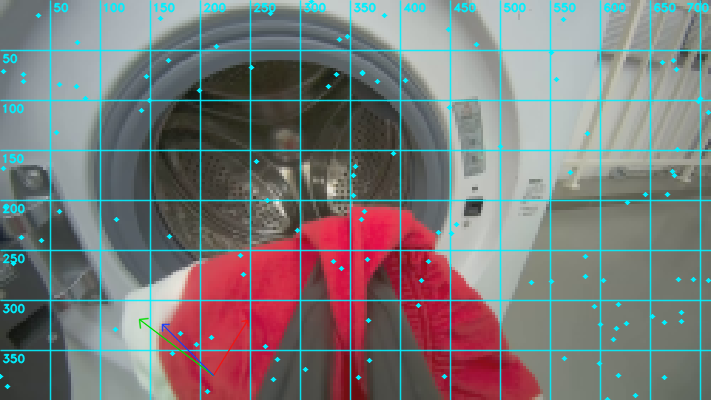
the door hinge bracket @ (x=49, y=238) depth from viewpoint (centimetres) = 19.7
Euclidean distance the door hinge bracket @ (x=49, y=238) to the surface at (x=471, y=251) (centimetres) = 40.4
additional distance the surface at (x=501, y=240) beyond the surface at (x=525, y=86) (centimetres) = 7.9
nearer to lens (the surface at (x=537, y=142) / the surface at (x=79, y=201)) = surface at (x=79, y=201)
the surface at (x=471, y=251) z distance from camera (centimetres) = 33.5
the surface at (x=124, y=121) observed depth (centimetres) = 18.5
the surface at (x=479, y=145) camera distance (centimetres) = 27.1
